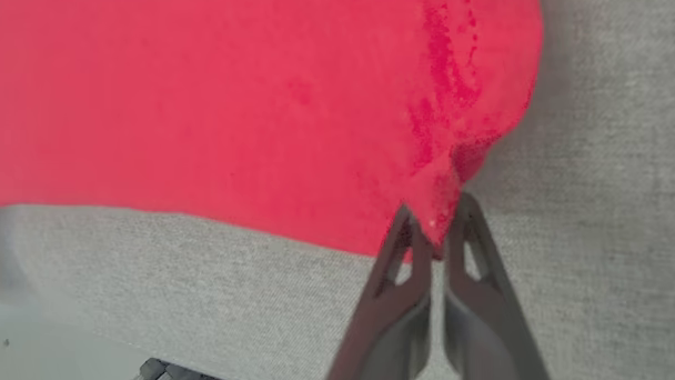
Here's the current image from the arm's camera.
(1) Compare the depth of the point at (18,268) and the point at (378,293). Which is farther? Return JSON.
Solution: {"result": "point at (18,268)"}
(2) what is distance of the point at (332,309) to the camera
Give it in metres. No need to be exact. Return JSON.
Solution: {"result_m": 0.17}
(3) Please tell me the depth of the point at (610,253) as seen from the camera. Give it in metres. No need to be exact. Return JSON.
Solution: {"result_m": 0.11}
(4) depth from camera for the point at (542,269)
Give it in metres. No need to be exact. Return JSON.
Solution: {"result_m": 0.12}
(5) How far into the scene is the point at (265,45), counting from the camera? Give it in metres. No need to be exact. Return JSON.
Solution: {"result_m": 0.14}
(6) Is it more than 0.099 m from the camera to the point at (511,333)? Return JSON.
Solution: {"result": false}
